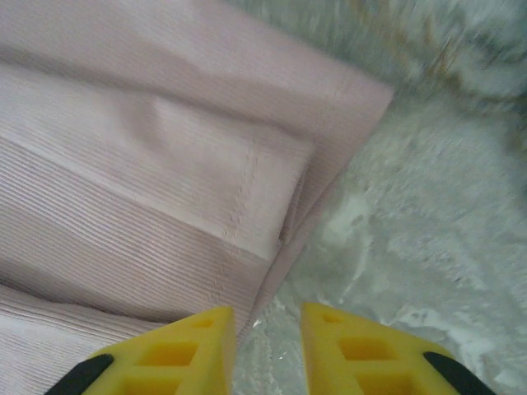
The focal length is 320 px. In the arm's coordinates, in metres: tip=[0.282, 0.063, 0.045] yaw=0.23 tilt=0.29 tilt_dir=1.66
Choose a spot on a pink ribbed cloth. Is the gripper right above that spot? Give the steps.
Pink ribbed cloth: at (178, 137)
Where the gripper would land: (263, 273)
Gap right in the image: about -0.029 m
Gap up in the image: about 0.054 m
Image right, in the arm's axes = (cos(yaw), sin(yaw)) = (cos(0.23), sin(0.23)) = (0.974, 0.228)
Image up, in the arm's axes = (-sin(yaw), cos(yaw)) = (-0.228, 0.974)
Move = gap right * image right + gap up * image up = -0.029 * (0.974, 0.228) + 0.054 * (-0.228, 0.974) = (-0.041, 0.046) m
Goal = tip + move = (0.282, 0.063) + (-0.041, 0.046) = (0.241, 0.109) m
Distance to move = sqrt((-0.041)^2 + 0.046^2) = 0.062 m
Lined up (within 0.02 m)? 0.062 >= 0.02, so no
